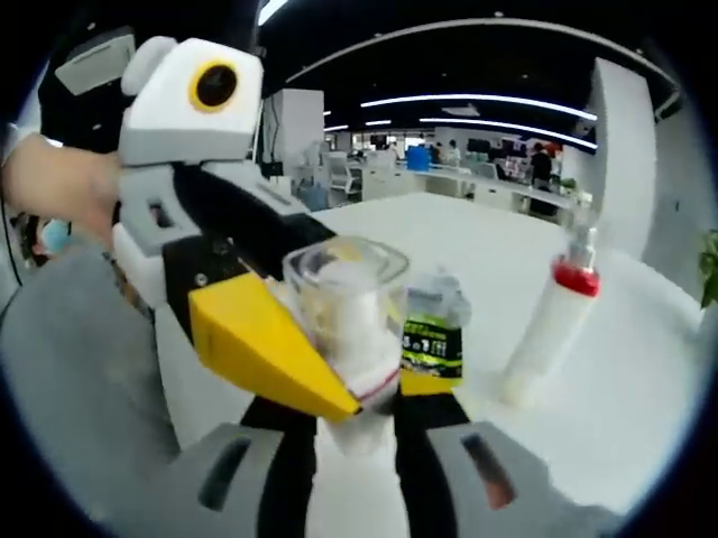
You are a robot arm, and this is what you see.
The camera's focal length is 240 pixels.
**Question:** distance from camera to the spot at pixel (488, 340)? Report lengths in cm.
**Answer:** 22.4 centimetres

**Question:** How much distance separates the camera from the red-collared pump bottle near (552, 319)? Report lengths in cm.
**Answer:** 11.0 centimetres

**Question:** Give me the range from the camera to the spot at pixel (323, 188). Report lengths in cm.
**Answer:** 353.5 centimetres

**Question:** I need to know: is the spot at pixel (540, 206) over 120 centimetres from the camera?
**Answer:** Yes

**Question:** Of the spot at pixel (459, 211) and the spot at pixel (390, 465), which has the smaller depth?
**Answer:** The spot at pixel (390, 465)

